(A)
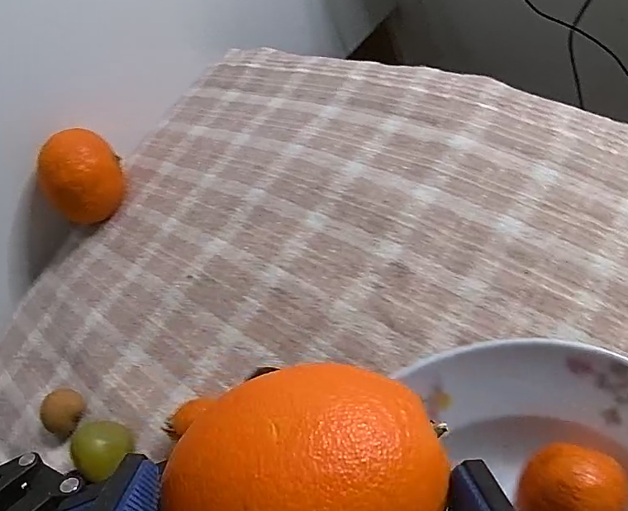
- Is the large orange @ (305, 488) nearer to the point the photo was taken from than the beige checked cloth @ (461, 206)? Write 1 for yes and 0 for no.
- 1
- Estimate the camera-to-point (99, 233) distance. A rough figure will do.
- 36 centimetres
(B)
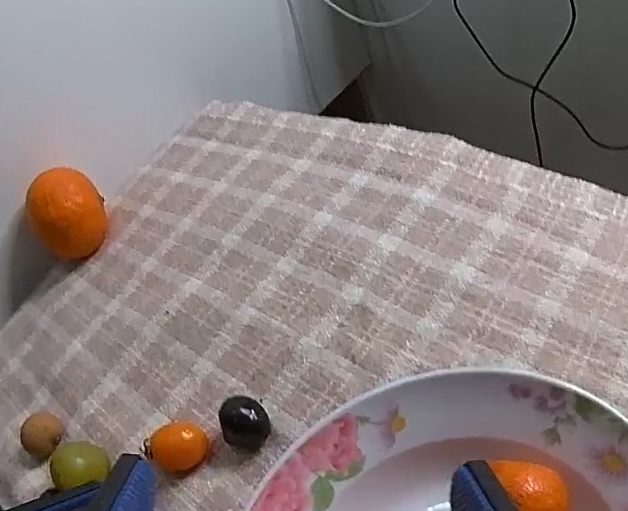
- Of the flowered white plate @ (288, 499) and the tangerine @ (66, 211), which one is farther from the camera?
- the tangerine
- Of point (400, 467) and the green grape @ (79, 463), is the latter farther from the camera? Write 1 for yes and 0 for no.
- 1
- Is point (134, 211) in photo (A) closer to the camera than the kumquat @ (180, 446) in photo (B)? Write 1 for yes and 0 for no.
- 0
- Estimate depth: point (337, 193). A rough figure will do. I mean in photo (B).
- 33 centimetres
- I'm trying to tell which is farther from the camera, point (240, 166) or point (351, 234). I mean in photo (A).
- point (240, 166)
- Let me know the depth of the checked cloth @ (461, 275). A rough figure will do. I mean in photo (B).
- 26 centimetres
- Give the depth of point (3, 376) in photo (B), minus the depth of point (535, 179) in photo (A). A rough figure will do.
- 8 centimetres
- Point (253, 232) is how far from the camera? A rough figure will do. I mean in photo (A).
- 29 centimetres
